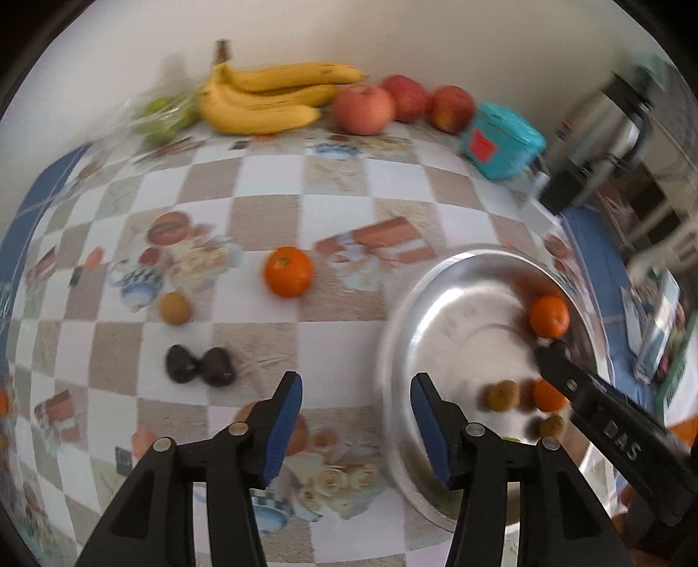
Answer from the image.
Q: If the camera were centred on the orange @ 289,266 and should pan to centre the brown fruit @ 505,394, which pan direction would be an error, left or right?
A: Left
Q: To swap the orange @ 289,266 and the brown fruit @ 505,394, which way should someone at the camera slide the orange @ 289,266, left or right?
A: Right
